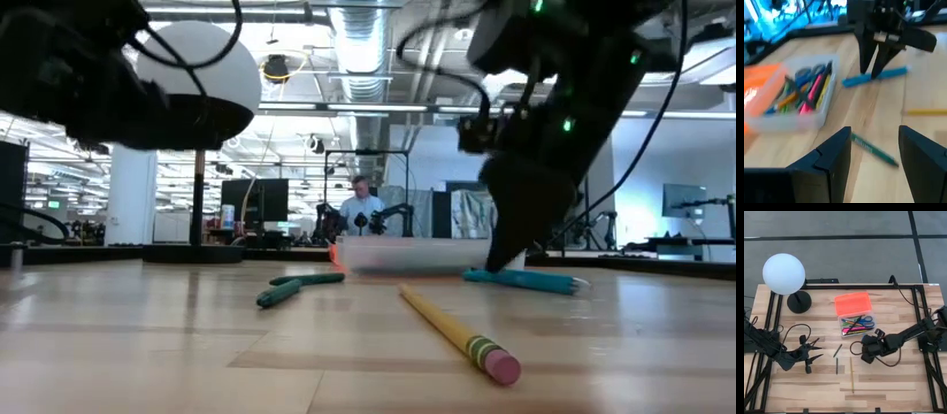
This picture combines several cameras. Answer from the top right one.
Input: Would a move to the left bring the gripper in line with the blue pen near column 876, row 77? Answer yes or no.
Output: no
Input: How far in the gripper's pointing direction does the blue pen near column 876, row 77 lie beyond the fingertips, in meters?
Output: about 0.247 m
